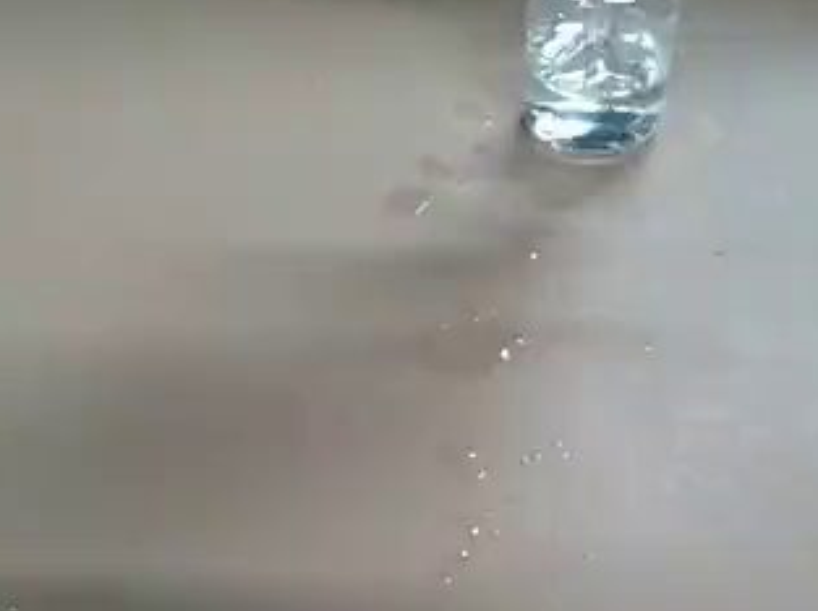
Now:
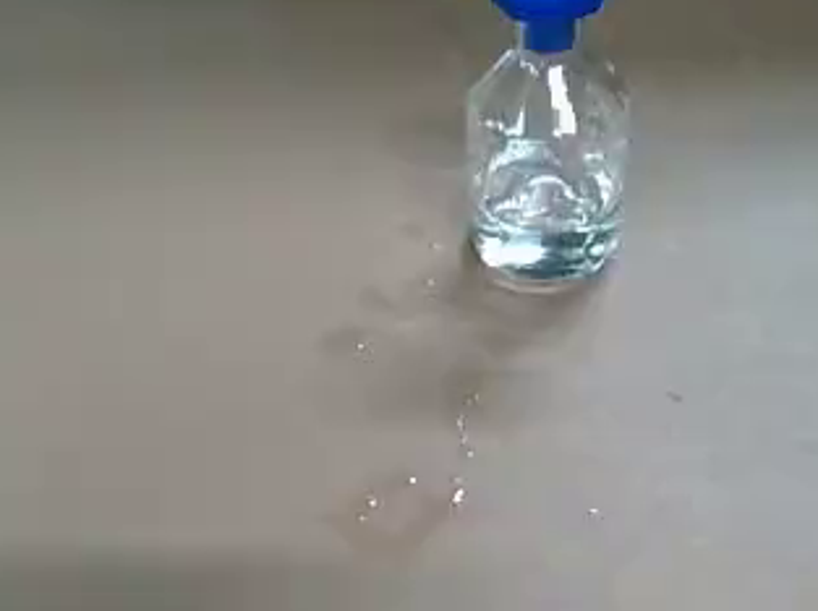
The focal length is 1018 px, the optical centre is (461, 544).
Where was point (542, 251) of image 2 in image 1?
[592, 126]
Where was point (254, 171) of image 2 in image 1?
[309, 56]
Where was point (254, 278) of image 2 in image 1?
[316, 147]
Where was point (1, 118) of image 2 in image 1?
[57, 5]
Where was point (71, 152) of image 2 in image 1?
[129, 36]
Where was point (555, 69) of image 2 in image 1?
out of view
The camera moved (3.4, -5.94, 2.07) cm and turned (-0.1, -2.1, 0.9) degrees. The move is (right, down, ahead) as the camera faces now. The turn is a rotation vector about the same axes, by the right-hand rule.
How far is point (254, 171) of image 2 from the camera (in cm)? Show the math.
Same point in image 1: (309, 56)
Lens distortion: small
With the camera's turn undone = (309, 56) rotated by (0.1, 2.1, -0.9) degrees = (339, 58)
Parallax in y = 58 - 171 = -113 px
Pixels from centre = 58 - 544 = -486 px
Depth = (focal length * move down - pixels from centre * move ahead) / parallax = (1018 * (-5.94) - (-486) * 2.07) / (-113) = (-6046.92 - (-1006.02)) / (-113) = -5040.9 / (-113) = 44.6 cm
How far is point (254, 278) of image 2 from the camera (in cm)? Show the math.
Same point in image 1: (316, 147)
Lens distortion: small
With the camera's turn undone = (316, 147) rotated by (0.1, 2.1, -0.9) degrees = (348, 149)
Parallax in y = 149 - 278 = -129 px
Pixels from centre = 149 - 544 = -395 px
Depth = (focal length * move down - pixels from centre * move ahead) / parallax = (1018 * (-5.94) - (-395) * 2.07) / (-129) = (-6046.92 - (-817.65)) / (-129) = -5229.27 / (-129) = 40.5 cm
